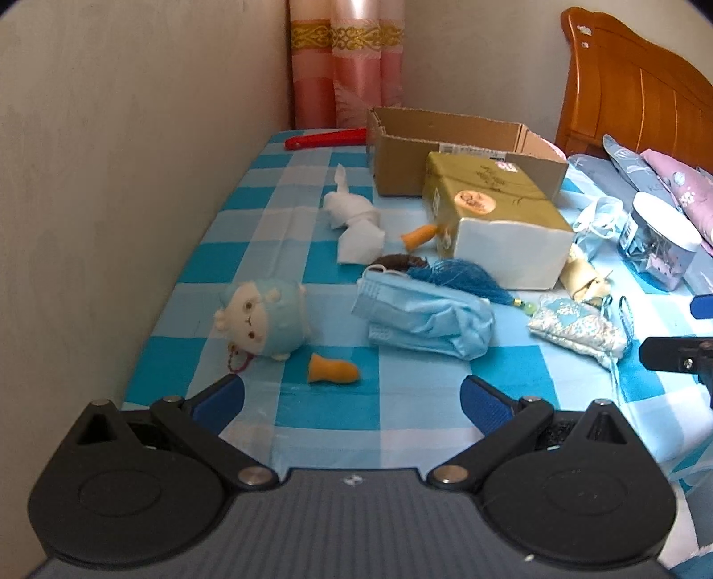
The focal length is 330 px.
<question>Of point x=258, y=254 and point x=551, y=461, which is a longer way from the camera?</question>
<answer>Point x=258, y=254.</answer>
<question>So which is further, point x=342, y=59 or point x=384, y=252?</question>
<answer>Point x=342, y=59.</answer>
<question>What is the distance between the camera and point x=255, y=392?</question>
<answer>About 7.0 inches.</answer>
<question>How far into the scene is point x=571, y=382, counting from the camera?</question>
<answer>About 6.9 inches.</answer>
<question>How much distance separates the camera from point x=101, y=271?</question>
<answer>About 6.1 inches.</answer>
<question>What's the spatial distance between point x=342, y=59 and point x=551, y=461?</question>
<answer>About 25.7 inches.</answer>
